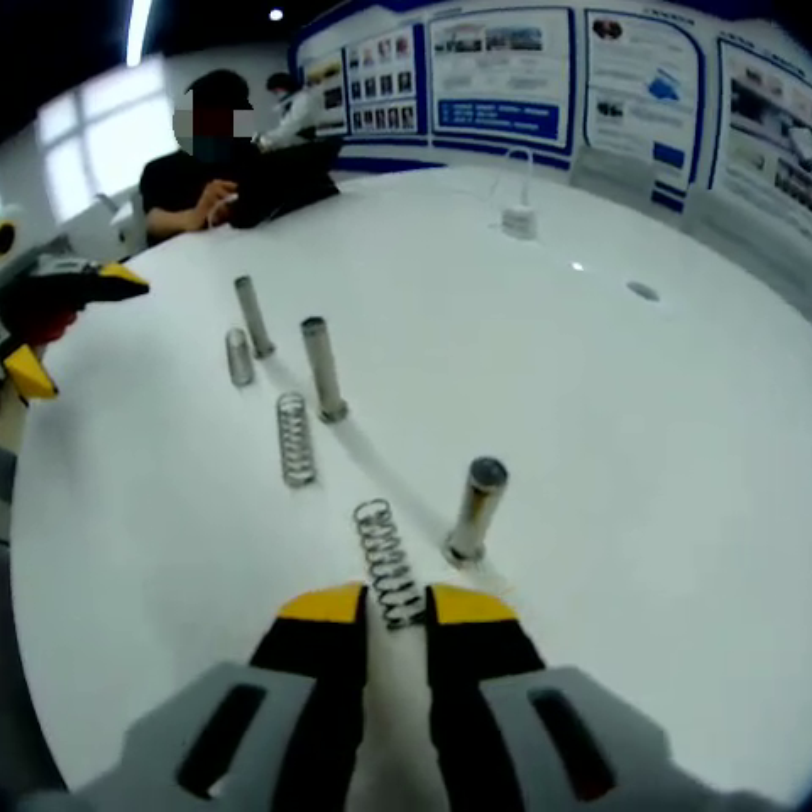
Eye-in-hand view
(1) Cropping in from just one edge, from which edge, top or bottom, would the spring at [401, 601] survive longer than the bare metal pin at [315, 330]?
Solution: top
(2) Measuring in pixels up from the bottom edge of the photo, is the spring at a greater height than the bare metal pin?
Solution: no
